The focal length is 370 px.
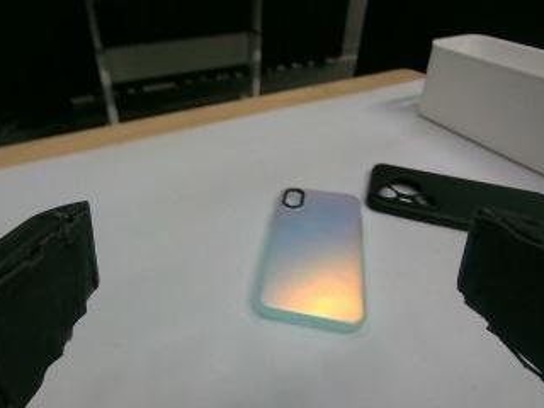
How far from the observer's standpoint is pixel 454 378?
0.23m

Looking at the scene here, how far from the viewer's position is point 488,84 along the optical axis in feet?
1.41

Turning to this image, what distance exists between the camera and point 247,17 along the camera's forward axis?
6.042ft

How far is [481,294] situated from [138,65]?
1804mm

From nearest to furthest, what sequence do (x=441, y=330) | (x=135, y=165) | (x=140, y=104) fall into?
(x=441, y=330) → (x=135, y=165) → (x=140, y=104)

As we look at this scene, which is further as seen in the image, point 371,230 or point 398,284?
point 371,230

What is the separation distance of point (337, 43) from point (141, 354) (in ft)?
9.27

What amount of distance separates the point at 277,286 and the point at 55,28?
1687 millimetres

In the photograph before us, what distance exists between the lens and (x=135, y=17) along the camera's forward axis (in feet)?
5.58

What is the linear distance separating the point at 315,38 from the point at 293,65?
230 millimetres

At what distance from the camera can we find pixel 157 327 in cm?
23.6

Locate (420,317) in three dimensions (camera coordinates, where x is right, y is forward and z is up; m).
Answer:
(0.100, 0.258, -0.077)

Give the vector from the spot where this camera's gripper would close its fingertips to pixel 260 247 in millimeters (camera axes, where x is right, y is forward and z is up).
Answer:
(-10, 189, -28)

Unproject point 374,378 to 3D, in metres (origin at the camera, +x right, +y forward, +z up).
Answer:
(0.060, 0.221, -0.103)

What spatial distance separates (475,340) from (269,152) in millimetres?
269

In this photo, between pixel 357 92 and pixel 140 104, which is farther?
pixel 140 104

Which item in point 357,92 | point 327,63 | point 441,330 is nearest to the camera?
point 441,330

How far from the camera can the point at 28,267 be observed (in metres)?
0.06

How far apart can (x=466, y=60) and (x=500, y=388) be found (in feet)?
1.19

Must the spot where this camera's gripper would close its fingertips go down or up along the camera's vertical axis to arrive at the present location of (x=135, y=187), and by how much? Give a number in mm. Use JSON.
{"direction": "up", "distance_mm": 24}

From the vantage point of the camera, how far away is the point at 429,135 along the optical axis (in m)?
0.48

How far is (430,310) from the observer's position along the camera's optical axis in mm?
263

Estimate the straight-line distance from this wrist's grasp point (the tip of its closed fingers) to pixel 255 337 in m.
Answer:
0.14

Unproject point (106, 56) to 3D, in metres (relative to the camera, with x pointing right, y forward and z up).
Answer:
(-0.718, 1.538, 0.636)

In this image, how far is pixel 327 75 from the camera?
8.397 feet

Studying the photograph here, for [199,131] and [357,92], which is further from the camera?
[357,92]

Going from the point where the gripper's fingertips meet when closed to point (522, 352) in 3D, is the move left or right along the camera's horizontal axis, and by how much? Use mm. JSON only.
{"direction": "right", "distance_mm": 49}
